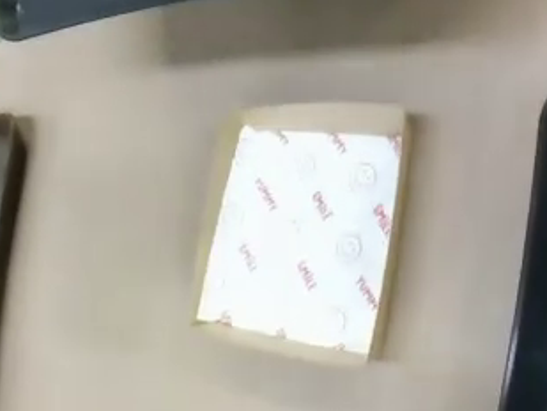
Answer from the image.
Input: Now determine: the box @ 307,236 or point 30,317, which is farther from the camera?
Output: point 30,317
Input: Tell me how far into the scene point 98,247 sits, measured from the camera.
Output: approx. 51.8 cm
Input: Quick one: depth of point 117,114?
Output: approx. 53.6 cm
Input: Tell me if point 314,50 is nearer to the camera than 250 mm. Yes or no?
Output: no
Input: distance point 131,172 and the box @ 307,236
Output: approx. 18.2 cm
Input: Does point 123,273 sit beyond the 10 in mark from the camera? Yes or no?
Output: yes
